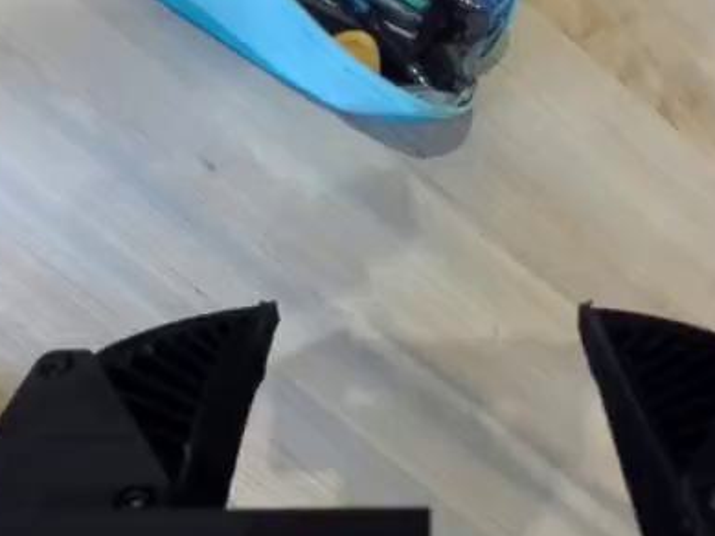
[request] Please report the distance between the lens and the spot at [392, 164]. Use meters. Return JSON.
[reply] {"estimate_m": 0.423}
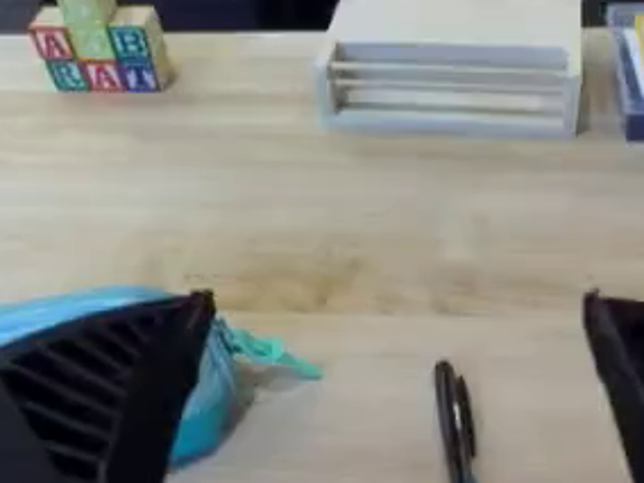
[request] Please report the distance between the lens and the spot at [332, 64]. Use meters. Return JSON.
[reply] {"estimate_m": 0.587}
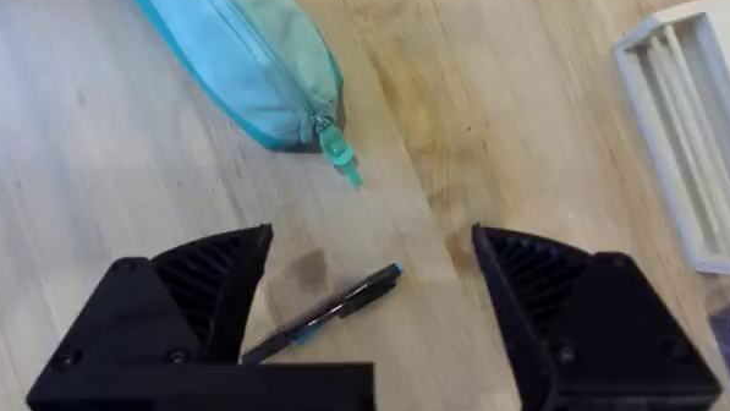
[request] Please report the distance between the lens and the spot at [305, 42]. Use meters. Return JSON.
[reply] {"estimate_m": 0.281}
